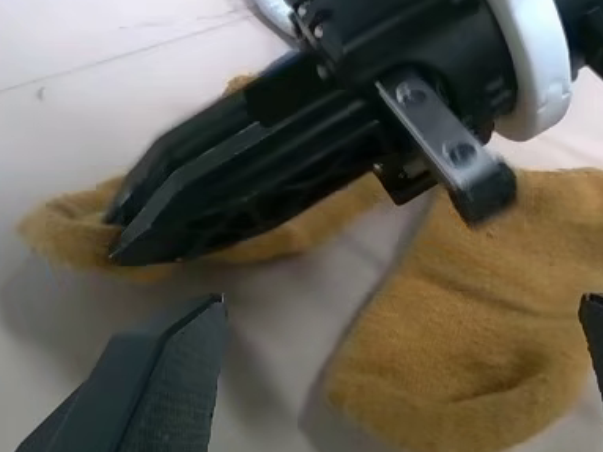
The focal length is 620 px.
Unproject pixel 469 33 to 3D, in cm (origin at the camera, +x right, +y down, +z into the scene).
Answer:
(3.7, -4.2, 13.5)

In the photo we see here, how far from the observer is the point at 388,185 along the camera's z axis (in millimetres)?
184

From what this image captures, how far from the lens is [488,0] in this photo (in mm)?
133

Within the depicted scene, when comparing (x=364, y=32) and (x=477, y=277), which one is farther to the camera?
(x=477, y=277)

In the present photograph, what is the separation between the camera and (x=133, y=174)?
0.178 meters

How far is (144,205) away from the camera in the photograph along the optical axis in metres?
0.170

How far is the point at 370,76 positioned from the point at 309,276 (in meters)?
0.086

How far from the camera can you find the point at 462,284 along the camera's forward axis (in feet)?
0.654

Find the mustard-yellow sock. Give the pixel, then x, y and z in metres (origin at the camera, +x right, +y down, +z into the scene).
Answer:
(506, 315), at (0.065, 0.028, 0.189)

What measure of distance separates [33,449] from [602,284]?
19.3cm

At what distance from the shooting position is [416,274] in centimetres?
20.5

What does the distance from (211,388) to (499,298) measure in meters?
0.124

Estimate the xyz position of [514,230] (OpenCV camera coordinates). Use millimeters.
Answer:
(79, 2, 223)

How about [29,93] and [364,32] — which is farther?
[29,93]

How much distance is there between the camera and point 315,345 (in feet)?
0.604

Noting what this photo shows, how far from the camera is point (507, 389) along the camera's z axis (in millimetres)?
164

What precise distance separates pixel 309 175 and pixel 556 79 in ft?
0.205

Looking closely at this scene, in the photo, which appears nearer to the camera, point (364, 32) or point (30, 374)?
point (364, 32)
